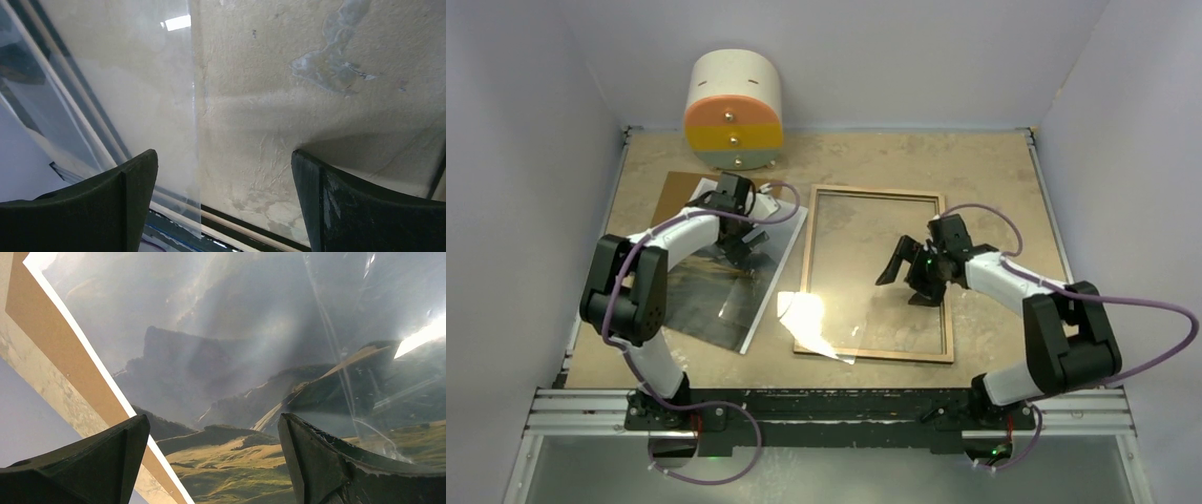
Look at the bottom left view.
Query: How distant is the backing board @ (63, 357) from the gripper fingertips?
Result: Around 211mm, I'd say.
